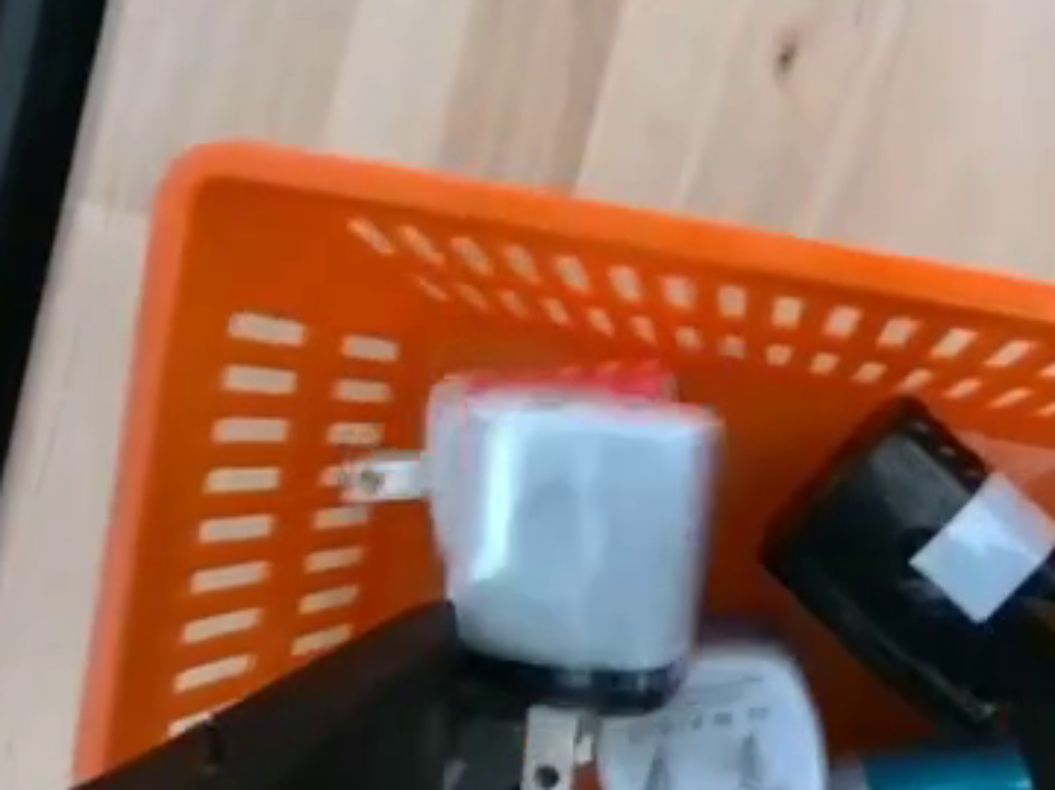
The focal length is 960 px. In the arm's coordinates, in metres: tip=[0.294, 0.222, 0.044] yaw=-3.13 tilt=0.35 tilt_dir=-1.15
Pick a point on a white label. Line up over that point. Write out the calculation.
White label: at (997, 547)
Going straight down, the gripper lands at: (753, 608)
Error right in the image: about 0.032 m
Error up in the image: about 0.010 m
Image right, in the arm's axes = (cos(yaw), sin(yaw)) = (cos(-3.13), sin(-3.13)) = (-1.000, -0.012)
Image up, in the arm's axes = (-sin(yaw), cos(yaw)) = (0.012, -1.000)
Move = error right * image right + error up * image up = 0.032 * (-1.000, -0.012) + 0.010 * (0.012, -1.000) = (-0.032, -0.010) m
Target = tip + move = (0.294, 0.222) + (-0.032, -0.010) = (0.262, 0.212) m
Length of the move = sqrt((-0.032)^2 + (-0.010)^2) = 0.034 m
Already lined up (within 0.02 m)? 0.034 >= 0.02, so no
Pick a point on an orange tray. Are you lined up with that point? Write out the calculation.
Orange tray: at (230, 397)
Going straight down, the gripper lands at: (753, 608)
Error right in the image: about -0.066 m
Error up in the image: about 0.029 m
Image right, in the arm's axes = (cos(yaw), sin(yaw)) = (cos(-3.13), sin(-3.13)) = (-1.000, -0.012)
Image up, in the arm's axes = (-sin(yaw), cos(yaw)) = (0.012, -1.000)
Move = error right * image right + error up * image up = -0.066 * (-1.000, -0.012) + 0.029 * (0.012, -1.000) = (0.066, -0.028) m
Target = tip + move = (0.294, 0.222) + (0.066, -0.028) = (0.360, 0.194) m
Length of the move = sqrt(0.066^2 + (-0.028)^2) = 0.072 m
Lined up (within 0.02 m)? 0.072 >= 0.02, so no
